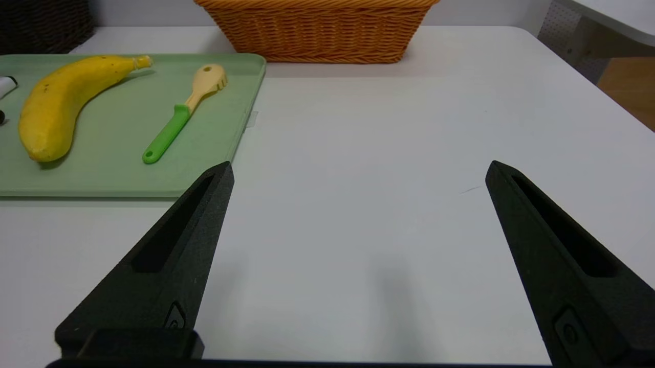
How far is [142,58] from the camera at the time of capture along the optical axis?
41.0cm

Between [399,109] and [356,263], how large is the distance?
0.665 ft

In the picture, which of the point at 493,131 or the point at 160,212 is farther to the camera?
the point at 493,131

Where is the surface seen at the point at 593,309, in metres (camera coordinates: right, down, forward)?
(0.053, 0.025, 0.066)

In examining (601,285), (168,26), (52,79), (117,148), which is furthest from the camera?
(168,26)

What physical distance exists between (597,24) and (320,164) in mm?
757

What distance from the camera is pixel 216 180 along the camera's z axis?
10.5 centimetres

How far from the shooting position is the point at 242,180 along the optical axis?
277mm

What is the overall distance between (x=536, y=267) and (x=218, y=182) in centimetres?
9.4

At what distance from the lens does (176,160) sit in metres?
0.29

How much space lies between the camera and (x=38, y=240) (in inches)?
9.14

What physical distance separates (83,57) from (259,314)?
461 mm

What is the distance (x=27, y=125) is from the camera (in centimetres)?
28.1

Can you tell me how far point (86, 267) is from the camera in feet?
0.71

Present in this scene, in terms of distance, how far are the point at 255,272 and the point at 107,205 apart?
0.459 feet

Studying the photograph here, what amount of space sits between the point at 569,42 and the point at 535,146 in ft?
1.99

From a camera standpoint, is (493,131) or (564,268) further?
(493,131)

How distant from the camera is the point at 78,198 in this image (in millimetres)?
263

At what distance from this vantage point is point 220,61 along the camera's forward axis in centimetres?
43.8

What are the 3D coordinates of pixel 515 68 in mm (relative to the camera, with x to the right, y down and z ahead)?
(244, -156, 434)

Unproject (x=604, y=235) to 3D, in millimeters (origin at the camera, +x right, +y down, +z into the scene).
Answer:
(194, 35, 232)

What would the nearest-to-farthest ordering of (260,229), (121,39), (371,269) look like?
(371,269)
(260,229)
(121,39)

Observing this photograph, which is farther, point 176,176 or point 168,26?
point 168,26
